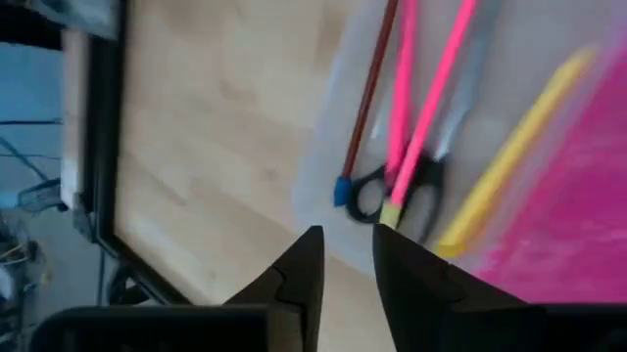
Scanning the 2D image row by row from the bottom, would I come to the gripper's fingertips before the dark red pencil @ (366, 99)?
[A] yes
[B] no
A

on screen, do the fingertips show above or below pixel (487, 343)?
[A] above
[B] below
A

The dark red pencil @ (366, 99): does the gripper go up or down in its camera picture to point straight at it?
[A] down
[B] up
B

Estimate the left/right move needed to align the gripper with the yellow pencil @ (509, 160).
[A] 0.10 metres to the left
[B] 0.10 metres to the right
B

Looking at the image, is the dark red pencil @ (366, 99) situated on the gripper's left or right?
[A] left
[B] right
B

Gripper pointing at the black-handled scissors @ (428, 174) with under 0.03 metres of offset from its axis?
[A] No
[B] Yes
A

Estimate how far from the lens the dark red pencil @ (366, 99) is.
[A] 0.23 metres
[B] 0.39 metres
A

